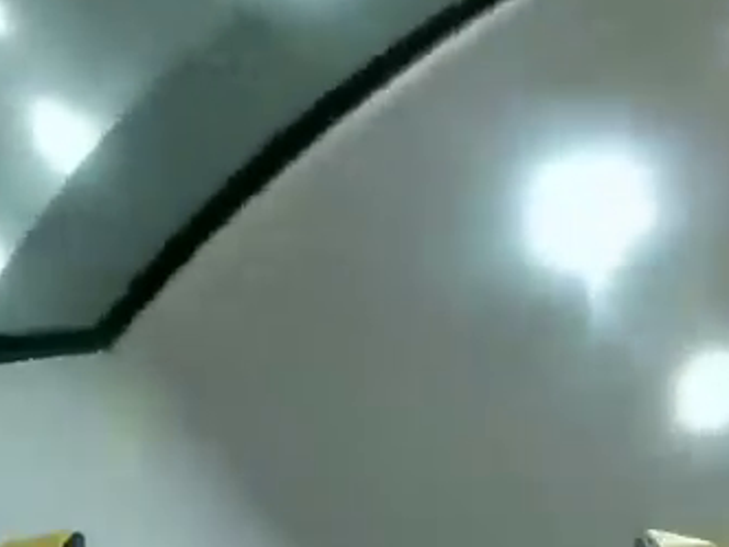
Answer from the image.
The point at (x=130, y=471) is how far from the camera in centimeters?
That's 93.2 centimeters.
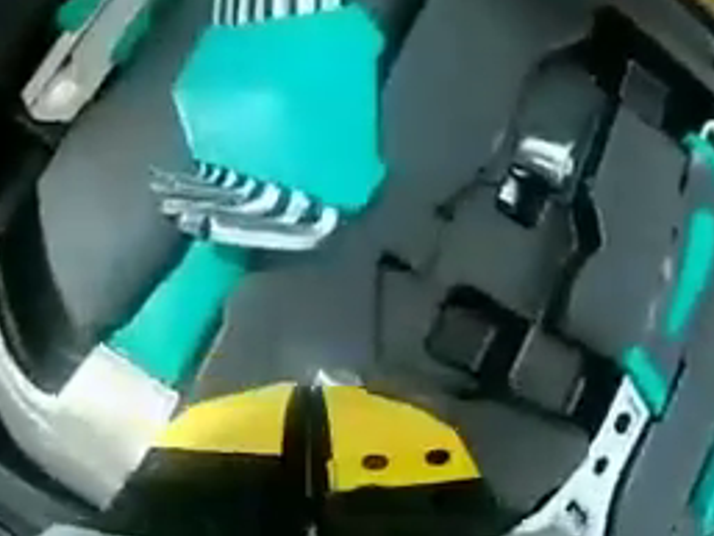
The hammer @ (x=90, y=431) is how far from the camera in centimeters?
That's 13.6 centimeters.
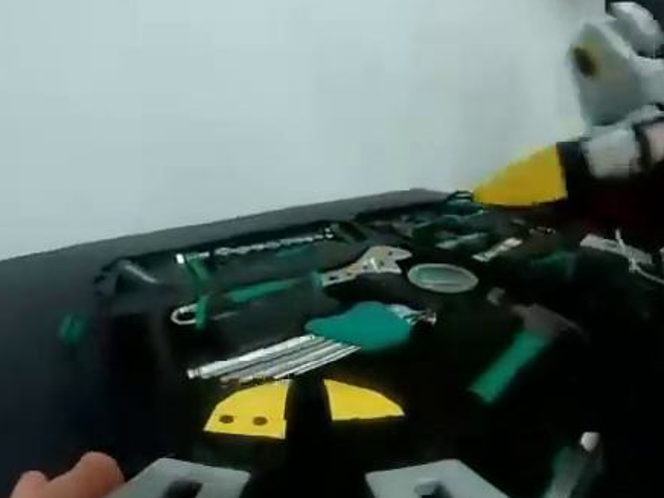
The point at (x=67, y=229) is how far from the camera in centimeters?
That's 40.7 centimeters.
